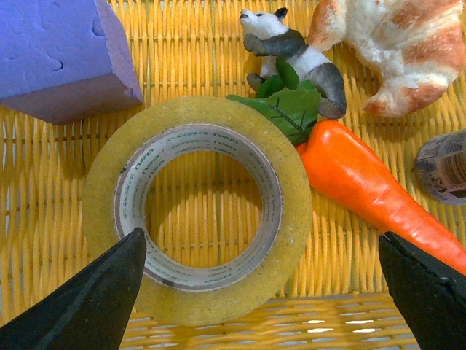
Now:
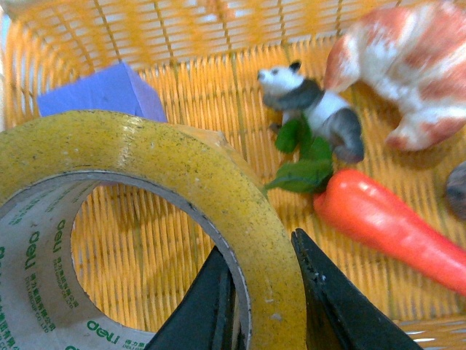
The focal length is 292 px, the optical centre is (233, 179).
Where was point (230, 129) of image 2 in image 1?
[202, 79]
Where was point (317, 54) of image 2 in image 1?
[301, 12]
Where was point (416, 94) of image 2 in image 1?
[399, 57]
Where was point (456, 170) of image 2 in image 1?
[427, 143]
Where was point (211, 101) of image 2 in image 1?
[184, 46]
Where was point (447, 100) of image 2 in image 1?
[429, 65]
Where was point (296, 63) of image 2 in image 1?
[283, 8]
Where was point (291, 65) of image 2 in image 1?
[276, 13]
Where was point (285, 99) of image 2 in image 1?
[268, 42]
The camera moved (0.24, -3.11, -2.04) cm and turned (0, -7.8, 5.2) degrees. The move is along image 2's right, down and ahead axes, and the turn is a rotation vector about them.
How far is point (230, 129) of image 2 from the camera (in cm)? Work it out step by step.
In image 1: (202, 79)
Lens distortion: small
Without the rotation = (202, 79) rotated by (0, 7.8, -5.2) degrees = (233, 81)
Parallax in y = 81 - 129 = -48 px
Pixels from centre = 81 - 179 = -98 px
Depth = (focal length · move down - pixels from centre · move ahead) / parallax = (292 · (-3.11) - (-98) · (-2.04)) / (-48) = (-908.12 - 199.92) / (-48) = -1108.04 / (-48) = 23.1 cm
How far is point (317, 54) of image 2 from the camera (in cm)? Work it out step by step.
In image 1: (301, 12)
Lens distortion: small
Without the rotation = (301, 12) rotated by (0, 7.8, -5.2) degrees = (328, -2)
Parallax in y = -2 - 54 = -56 px
Pixels from centre = -2 - 179 = -181 px
Depth = (focal length · move down - pixels from centre · move ahead) / parallax = (292 · (-3.11) - (-181) · (-2.04)) / (-56) = (-908.12 - 369.24) / (-56) = -1277.36 / (-56) = 22.8 cm
